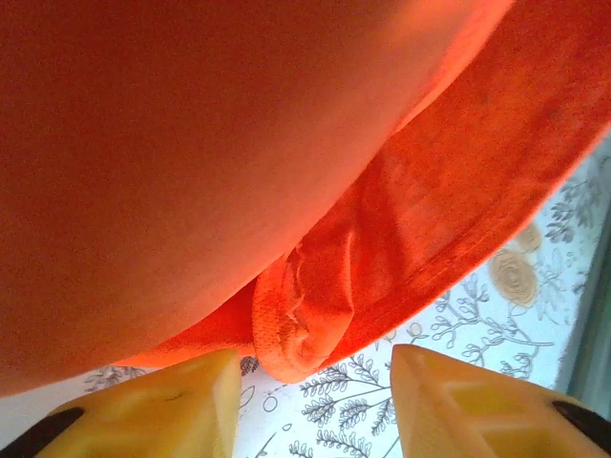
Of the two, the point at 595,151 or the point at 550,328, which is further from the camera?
the point at 595,151

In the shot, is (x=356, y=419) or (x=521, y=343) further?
(x=521, y=343)

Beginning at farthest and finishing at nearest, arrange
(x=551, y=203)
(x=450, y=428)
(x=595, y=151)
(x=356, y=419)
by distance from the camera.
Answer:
(x=595, y=151), (x=551, y=203), (x=356, y=419), (x=450, y=428)

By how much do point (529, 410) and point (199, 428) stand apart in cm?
5.6

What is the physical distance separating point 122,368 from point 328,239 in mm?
108

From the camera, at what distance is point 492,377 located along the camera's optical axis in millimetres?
72

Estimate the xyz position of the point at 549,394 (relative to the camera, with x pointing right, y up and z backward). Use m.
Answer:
(0.043, -0.029, -0.066)

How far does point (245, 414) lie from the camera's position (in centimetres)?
15.3

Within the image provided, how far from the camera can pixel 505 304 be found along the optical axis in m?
0.226

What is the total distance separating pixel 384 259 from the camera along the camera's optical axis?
0.185 meters

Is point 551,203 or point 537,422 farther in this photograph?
point 551,203

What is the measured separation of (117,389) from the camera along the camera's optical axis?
7.1 centimetres

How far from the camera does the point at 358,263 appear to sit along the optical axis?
189 millimetres

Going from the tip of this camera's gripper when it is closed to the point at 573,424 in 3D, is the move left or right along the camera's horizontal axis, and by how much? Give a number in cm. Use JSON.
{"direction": "right", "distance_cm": 3.9}

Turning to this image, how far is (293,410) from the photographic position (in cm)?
16.0

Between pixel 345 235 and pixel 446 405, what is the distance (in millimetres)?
137

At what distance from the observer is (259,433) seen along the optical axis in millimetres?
152

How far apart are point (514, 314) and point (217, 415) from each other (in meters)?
0.209

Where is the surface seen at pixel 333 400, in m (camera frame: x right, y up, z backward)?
(0.011, -0.077, -0.167)

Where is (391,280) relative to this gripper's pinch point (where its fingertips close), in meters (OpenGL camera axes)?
(0.038, 0.010, -0.085)

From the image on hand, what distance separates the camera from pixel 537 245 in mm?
259

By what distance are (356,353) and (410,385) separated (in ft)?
0.353

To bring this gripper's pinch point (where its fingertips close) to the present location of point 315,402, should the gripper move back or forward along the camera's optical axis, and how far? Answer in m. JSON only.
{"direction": "forward", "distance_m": 0.070}

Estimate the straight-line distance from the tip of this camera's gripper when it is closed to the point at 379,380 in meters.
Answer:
0.099

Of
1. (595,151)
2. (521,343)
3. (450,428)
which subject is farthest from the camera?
(595,151)

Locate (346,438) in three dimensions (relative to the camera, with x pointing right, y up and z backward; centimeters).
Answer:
(1.6, -9.2, -16.3)
